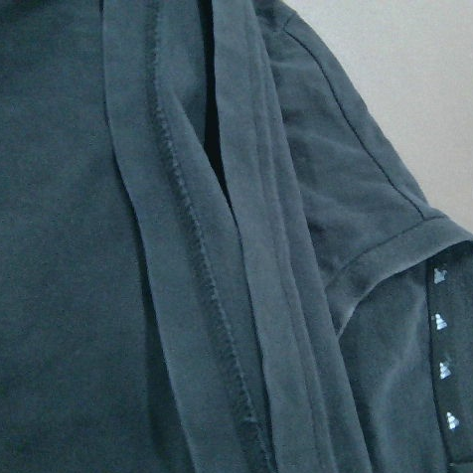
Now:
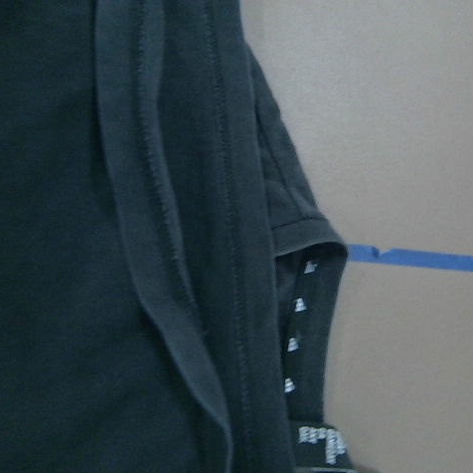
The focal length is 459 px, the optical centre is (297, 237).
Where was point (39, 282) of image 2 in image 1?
[149, 351]
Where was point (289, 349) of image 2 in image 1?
[441, 376]
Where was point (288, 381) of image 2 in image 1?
[449, 415]
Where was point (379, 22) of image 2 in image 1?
out of view
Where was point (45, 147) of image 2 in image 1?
[122, 181]
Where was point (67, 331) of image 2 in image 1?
[196, 407]
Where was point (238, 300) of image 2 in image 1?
[379, 329]
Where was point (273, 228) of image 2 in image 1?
[395, 236]
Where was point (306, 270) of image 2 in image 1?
[436, 279]
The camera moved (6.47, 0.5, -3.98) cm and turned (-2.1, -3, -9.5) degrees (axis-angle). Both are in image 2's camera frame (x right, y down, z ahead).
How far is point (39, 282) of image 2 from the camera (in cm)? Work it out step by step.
Same point in image 1: (149, 351)
Lens distortion: small
Without the rotation = (149, 351) rotated by (2.1, 3, 9.5) degrees = (161, 308)
Parallax in x = 161 - 39 = 122 px
Pixels from centre = 161 - 297 = -136 px
Depth = (focal length × move right - pixels from centre × move ahead) / parallax = (459 × 6.47 - (-136) × (-3.98)) / 122 = (2969.73 - 541.28) / 122 = 2428.45 / 122 = 19.9 cm
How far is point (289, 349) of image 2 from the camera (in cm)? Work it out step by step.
Same point in image 1: (441, 376)
Lens distortion: small
Without the rotation = (441, 376) rotated by (2.1, 3, 9.5) degrees = (442, 384)
Parallax in x = 442 - 289 = 153 px
Pixels from centre = 442 - 297 = 145 px
Depth = (focal length × move right - pixels from centre × move ahead) / parallax = (459 × 6.47 - 145 × (-3.98)) / 153 = (2969.73 - (-577.1)) / 153 = 3546.83 / 153 = 23.2 cm
